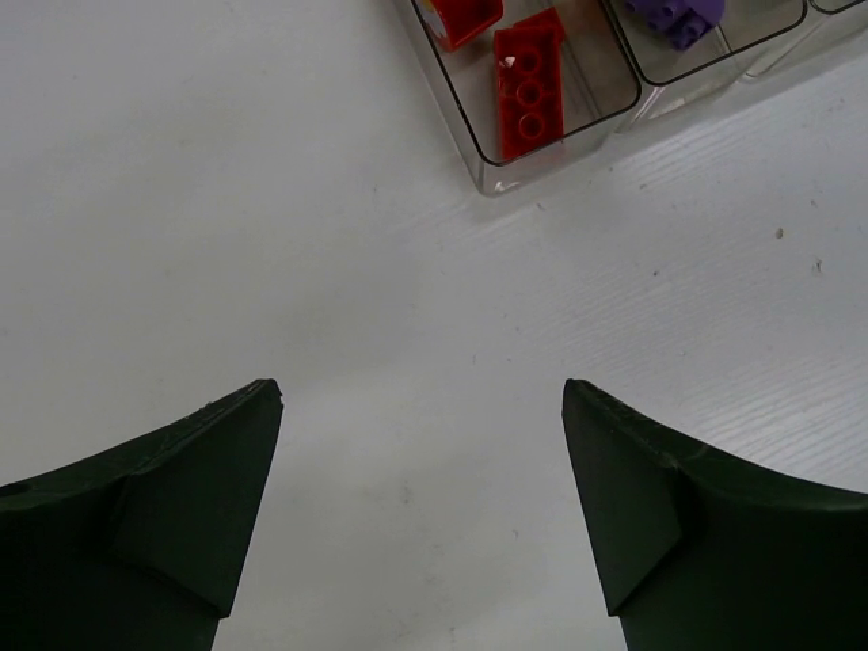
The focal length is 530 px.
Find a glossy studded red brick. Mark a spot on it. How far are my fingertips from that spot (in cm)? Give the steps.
Where the fingertips would meet: at (417, 391), depth ≈ 14.9 cm
Glossy studded red brick: at (525, 50), depth ≈ 26.5 cm
Forward = object depth - fingertip depth = 26.5 - 14.9 = 11.6 cm
Right of the fingertips ≈ 5.0 cm
Down from the fingertips ≈ -15.8 cm
Total distance = sqrt(forward^2 + right^2 + down^2) = sqrt(11.6^2 + 5.0^2 + (-15.8)^2) = 20.2 cm
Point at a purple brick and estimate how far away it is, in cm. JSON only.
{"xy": [682, 21], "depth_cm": 27.4}
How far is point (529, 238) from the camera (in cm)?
29.6
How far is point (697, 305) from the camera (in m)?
0.29
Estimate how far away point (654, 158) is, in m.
0.29
